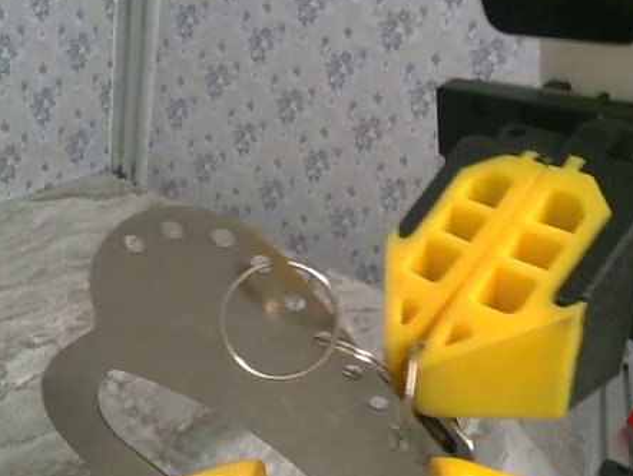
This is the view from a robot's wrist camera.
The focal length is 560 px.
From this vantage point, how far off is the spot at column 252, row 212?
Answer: From the look of it, the spot at column 252, row 212 is 86 cm from the camera.
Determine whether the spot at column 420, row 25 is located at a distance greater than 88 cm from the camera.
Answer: no
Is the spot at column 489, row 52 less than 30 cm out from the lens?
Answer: no
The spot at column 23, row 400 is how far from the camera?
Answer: In this image, the depth of the spot at column 23, row 400 is roughly 44 cm.
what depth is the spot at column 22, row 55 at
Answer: Measured from the camera, the spot at column 22, row 55 is 69 cm away.
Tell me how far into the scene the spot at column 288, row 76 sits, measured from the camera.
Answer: The spot at column 288, row 76 has a depth from the camera of 77 cm.
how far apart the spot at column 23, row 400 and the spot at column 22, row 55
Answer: As the crow flies, the spot at column 23, row 400 to the spot at column 22, row 55 is 45 cm.
